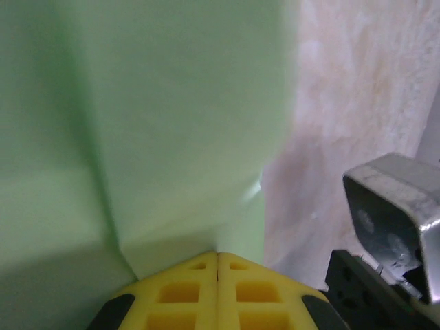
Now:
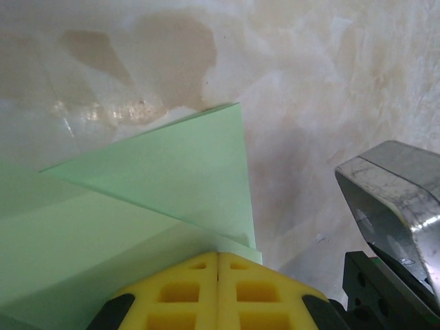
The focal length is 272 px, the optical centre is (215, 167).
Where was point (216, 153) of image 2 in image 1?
[266, 99]
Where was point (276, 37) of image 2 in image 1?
[321, 14]
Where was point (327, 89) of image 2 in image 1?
[343, 77]
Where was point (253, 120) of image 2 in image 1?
[294, 81]
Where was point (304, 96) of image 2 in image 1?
[328, 75]
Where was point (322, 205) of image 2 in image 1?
[321, 183]
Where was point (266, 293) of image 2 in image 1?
on the gripper
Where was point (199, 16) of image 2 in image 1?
out of view
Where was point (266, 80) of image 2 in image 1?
[308, 49]
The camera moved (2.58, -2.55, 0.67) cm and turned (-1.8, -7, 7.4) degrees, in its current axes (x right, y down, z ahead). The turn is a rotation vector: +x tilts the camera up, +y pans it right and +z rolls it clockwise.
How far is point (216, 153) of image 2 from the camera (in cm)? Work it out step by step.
Match in image 1: (266, 99)
Lens distortion: small
Corrected for the turn = (266, 99) rotated by (1.8, 7, -7.4) degrees = (292, 79)
Parallax in x = 292 − 216 = 76 px
Pixels from centre = 292 − 215 = 77 px
Depth = (focal length × move right − pixels from centre × move ahead) ÷ parallax = (272 × 2.58 − 77 × 0.67) ÷ 76 = (701.76 − 51.59) ÷ 76 = 650.17 ÷ 76 = 8.6 cm
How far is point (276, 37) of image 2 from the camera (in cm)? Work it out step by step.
Match in image 1: (321, 14)
Lens distortion: small
Corrected for the turn = (321, 14) rotated by (1.8, 7, -7.4) degrees = (341, -22)
Parallax in x = 341 − 276 = 65 px
Pixels from centre = 341 − 215 = 126 px
Depth = (focal length × move right − pixels from centre × move ahead) ÷ parallax = (272 × 2.58 − 126 × 0.67) ÷ 65 = (701.76 − 84.42) ÷ 65 = 617.34 ÷ 65 = 9.5 cm
